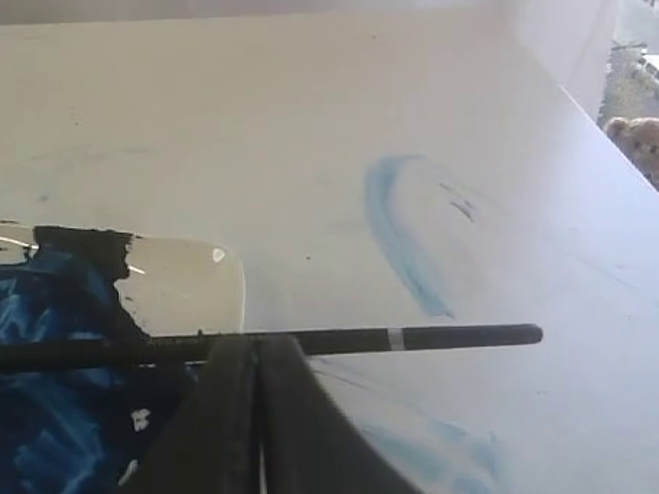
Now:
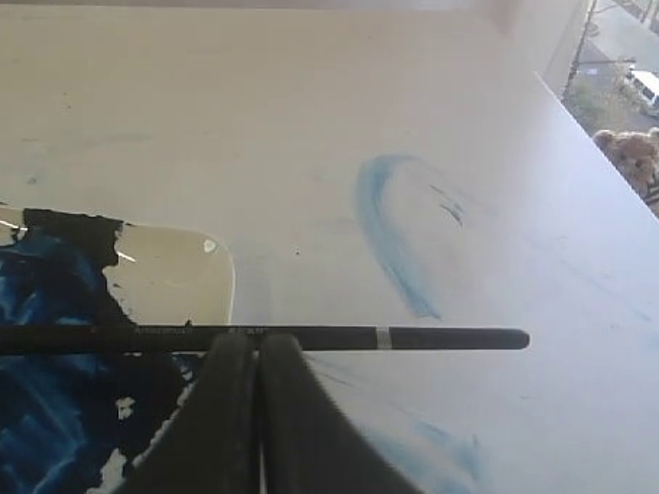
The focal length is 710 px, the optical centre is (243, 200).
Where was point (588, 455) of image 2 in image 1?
[608, 448]
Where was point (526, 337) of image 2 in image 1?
[540, 331]
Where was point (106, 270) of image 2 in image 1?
[117, 284]
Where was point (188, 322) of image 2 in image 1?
[200, 332]
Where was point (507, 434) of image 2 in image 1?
[525, 430]
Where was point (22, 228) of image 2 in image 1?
[33, 246]
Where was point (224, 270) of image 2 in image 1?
[234, 278]
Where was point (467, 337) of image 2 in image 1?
[481, 334]
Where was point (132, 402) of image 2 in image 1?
[147, 413]
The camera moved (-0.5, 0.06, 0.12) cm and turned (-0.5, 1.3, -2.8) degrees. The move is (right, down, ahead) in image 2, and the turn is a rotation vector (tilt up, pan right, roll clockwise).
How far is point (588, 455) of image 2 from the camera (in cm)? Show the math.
Same point in image 1: (608, 448)
Lens distortion: small
Without the rotation = (608, 448) rotated by (0.5, -1.3, 2.8) degrees = (575, 455)
Parallax in x = 575 - 588 = -13 px
Pixels from centre = 575 - 243 = 332 px
Depth = (focal length * move right - pixels from centre * move ahead) / parallax = (710 * (-0.5) - 332 * 0.12) / (-13) = (-355 - 39.84) / (-13) = -394.84 / (-13) = 30.4 cm
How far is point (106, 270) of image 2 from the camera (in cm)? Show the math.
Same point in image 1: (117, 284)
Lens distortion: small
Without the rotation = (117, 284) rotated by (0.5, -1.3, 2.8) degrees = (97, 271)
Parallax in x = 97 - 106 = -9 px, too small to triangulate
Depth by eye ~ 37.2 cm
